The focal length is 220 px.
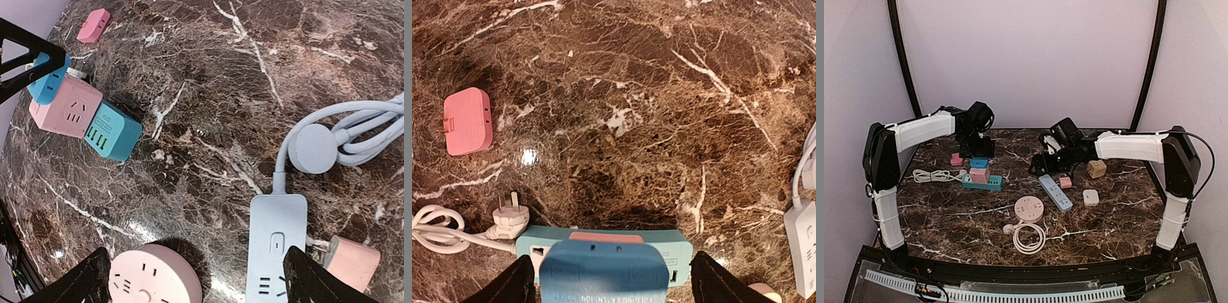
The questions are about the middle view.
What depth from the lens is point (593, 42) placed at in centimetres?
20.1

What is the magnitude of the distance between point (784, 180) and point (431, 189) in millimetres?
430

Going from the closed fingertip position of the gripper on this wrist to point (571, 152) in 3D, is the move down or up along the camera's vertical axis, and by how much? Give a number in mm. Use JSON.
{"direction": "up", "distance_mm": 54}

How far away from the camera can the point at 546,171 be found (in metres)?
0.199

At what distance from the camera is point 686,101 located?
20.2 centimetres

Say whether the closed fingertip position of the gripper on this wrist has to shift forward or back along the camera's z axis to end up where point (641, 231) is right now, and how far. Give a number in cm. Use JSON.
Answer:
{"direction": "forward", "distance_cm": 9.9}

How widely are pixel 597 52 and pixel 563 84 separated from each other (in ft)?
0.155

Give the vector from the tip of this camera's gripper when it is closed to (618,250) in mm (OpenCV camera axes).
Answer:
(3, -3, 11)

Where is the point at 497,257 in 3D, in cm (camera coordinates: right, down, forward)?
(-12.3, 11.6, 19.8)

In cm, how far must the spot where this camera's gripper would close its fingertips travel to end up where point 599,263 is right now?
0.8

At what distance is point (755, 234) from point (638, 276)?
195mm

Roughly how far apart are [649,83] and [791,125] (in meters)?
0.194

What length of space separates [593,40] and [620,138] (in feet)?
0.342

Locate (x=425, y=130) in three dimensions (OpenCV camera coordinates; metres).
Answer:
(-0.224, -0.026, 0.198)

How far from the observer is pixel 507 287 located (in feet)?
0.210

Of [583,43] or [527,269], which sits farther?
[583,43]

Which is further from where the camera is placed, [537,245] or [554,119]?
[554,119]

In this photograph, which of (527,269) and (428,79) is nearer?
(527,269)

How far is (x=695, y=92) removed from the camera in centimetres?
20.2

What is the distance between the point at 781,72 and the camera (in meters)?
0.204

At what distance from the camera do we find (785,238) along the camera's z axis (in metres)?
0.203

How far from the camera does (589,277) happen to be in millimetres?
94

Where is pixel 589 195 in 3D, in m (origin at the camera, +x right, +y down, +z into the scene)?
(-0.018, 0.040, 0.200)

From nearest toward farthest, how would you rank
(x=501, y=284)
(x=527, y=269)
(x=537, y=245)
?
1. (x=501, y=284)
2. (x=527, y=269)
3. (x=537, y=245)

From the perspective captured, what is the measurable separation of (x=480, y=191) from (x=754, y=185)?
299 mm

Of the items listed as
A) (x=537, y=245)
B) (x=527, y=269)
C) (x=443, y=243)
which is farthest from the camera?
(x=443, y=243)

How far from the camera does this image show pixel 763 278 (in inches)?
7.95
